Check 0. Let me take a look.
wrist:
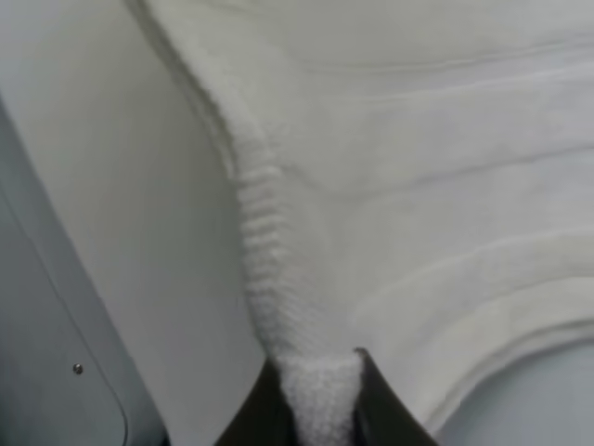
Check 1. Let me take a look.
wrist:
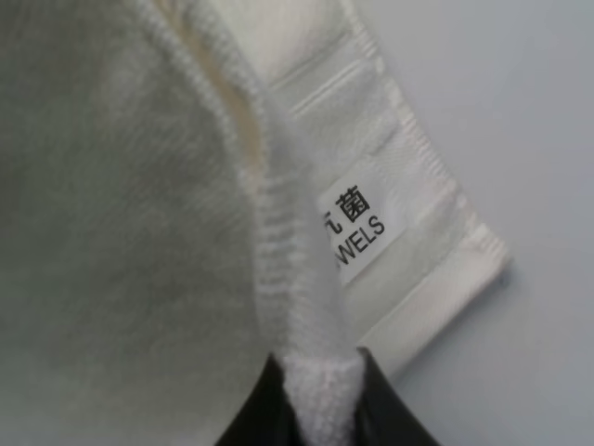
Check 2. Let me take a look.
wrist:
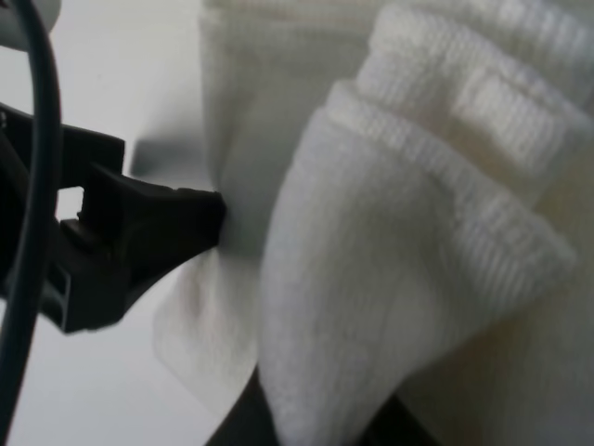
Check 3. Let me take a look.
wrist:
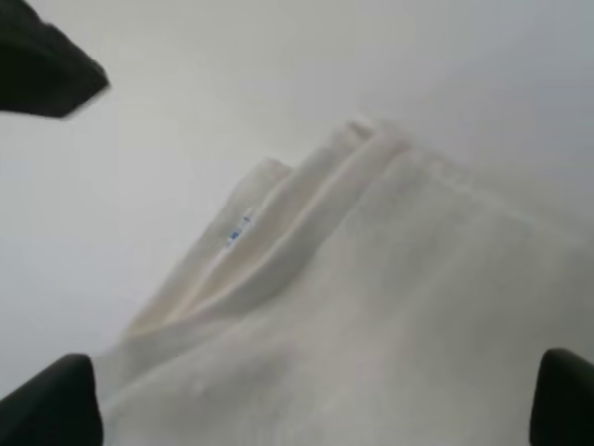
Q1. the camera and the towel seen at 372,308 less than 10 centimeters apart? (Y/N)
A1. N.

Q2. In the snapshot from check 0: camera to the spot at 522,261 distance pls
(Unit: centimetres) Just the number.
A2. 22.9

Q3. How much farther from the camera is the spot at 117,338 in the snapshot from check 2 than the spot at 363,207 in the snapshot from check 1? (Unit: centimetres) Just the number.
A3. 11.0

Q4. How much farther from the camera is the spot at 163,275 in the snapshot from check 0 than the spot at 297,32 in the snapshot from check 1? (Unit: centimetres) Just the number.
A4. 3.5

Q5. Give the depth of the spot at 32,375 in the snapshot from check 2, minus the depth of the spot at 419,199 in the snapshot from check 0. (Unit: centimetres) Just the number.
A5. 15.2

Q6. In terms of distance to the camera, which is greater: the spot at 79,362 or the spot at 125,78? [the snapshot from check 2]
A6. spot at 79,362

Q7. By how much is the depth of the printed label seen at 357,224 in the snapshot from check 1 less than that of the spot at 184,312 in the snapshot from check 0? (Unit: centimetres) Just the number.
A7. 3.4

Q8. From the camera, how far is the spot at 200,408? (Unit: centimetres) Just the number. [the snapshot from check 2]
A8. 26.9

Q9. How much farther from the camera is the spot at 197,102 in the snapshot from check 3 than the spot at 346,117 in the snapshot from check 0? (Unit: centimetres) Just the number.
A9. 10.7

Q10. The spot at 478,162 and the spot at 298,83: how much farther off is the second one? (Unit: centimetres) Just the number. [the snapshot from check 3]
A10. 5.1

